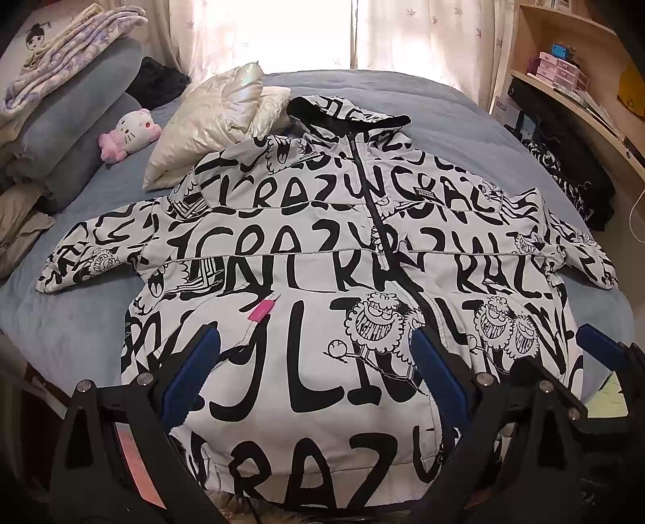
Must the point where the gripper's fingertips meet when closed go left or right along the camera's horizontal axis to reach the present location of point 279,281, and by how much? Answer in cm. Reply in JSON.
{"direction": "left", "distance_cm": 4.9}

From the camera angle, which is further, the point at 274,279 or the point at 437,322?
the point at 274,279

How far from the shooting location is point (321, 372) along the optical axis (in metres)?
0.194

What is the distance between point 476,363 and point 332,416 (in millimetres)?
144

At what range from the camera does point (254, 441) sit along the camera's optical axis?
158 mm

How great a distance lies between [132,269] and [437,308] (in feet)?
1.470

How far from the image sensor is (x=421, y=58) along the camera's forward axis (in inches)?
46.19

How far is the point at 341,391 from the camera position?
0.182m

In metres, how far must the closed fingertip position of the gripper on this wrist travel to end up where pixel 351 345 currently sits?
0.094

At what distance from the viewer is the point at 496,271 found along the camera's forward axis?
288 millimetres

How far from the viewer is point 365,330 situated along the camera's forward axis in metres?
0.218

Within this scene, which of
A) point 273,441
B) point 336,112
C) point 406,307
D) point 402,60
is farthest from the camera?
point 402,60

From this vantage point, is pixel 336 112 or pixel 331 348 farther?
pixel 336 112

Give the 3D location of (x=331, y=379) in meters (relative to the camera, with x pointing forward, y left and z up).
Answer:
(0.189, -0.010, -0.101)

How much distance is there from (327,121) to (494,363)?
2.098 ft

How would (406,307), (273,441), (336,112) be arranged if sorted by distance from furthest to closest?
(336,112) > (406,307) > (273,441)

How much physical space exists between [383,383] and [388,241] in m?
0.203

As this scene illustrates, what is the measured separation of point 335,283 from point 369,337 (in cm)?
9.7

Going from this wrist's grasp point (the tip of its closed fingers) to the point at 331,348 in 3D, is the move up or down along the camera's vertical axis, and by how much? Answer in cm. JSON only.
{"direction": "down", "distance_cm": 4.4}

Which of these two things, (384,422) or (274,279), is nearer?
(384,422)

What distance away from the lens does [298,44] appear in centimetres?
120.8

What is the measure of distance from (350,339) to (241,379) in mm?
105

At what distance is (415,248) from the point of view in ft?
1.055

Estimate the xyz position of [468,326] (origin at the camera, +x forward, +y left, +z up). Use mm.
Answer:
(214, -152, -70)

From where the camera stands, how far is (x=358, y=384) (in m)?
0.185

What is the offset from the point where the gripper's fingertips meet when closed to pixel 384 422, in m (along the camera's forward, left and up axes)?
(0.035, -0.054, -0.100)

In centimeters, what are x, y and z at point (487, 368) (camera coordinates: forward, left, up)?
(18.4, -16.5, -10.9)
